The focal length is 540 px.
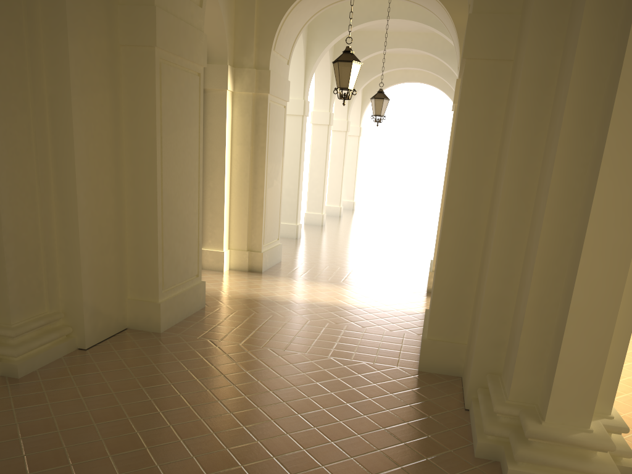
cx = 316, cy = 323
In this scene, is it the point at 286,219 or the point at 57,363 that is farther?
the point at 286,219

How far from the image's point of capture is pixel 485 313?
5453mm

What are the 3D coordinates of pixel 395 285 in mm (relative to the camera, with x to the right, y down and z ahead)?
(1681, -794, 11365)

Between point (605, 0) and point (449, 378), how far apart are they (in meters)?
4.06

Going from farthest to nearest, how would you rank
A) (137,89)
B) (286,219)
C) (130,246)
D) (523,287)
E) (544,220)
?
(286,219)
(130,246)
(137,89)
(523,287)
(544,220)

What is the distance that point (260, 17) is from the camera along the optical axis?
10.3 meters

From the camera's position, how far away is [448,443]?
505 centimetres

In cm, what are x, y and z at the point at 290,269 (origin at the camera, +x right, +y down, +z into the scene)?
(-58, -121, 1216)

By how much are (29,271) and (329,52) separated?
15148 mm

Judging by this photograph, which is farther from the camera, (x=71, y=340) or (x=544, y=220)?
(x=71, y=340)

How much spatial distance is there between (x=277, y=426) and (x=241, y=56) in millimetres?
8206

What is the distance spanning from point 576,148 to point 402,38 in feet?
52.6

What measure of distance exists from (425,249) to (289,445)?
12638 millimetres

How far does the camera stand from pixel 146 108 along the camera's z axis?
665 centimetres

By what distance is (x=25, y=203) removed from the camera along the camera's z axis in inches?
228

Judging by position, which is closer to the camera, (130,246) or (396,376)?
(396,376)

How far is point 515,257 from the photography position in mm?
5244

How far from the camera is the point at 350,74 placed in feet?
28.3

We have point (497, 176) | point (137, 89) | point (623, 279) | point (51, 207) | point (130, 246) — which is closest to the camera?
point (623, 279)

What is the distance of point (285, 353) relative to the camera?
23.0ft

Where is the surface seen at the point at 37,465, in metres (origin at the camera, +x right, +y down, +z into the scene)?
(-2.18, 1.12, 4.23)

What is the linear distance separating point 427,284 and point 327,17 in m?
8.44

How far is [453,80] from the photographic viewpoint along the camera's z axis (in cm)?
2144
